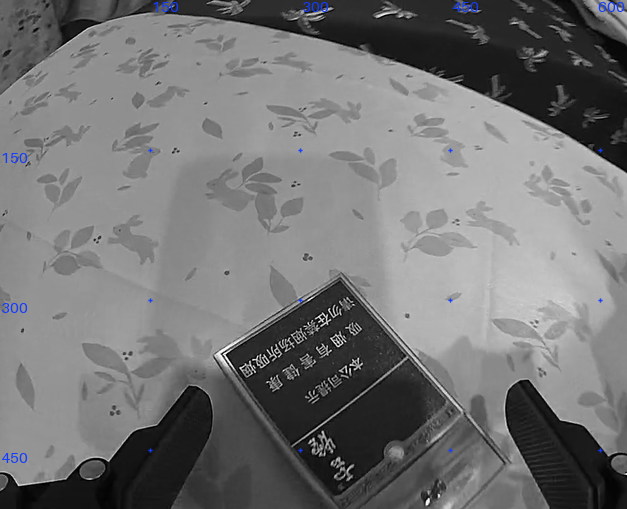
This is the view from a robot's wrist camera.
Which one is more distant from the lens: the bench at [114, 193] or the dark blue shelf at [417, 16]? The dark blue shelf
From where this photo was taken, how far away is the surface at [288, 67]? 231 millimeters
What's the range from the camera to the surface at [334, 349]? 126 millimeters
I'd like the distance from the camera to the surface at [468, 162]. 192 millimeters
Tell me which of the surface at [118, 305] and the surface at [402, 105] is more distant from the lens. The surface at [402, 105]
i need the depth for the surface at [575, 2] 485 millimeters
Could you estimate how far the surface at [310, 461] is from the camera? 106 millimeters
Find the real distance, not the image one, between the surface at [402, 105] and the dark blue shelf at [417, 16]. 233 millimeters
